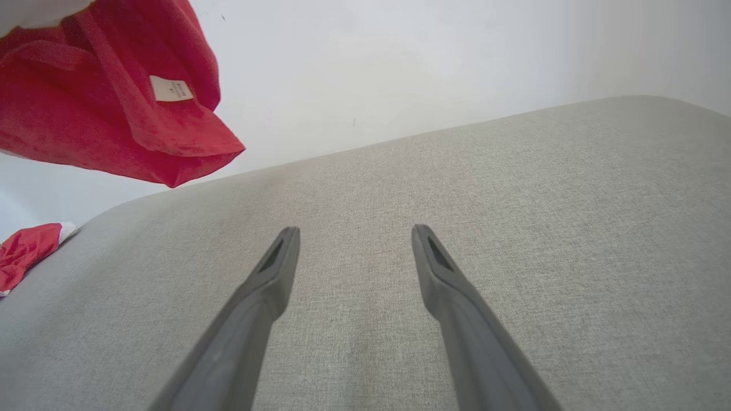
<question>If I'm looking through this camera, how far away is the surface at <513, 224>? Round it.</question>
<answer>about 22 cm</answer>
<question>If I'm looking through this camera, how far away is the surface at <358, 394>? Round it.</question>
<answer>about 16 cm</answer>
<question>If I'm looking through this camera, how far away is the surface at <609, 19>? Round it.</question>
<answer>about 45 cm</answer>
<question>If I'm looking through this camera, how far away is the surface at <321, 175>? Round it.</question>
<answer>about 38 cm</answer>
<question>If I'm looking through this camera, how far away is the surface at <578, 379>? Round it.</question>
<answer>about 14 cm</answer>
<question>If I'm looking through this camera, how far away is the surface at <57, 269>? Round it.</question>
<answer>about 38 cm</answer>
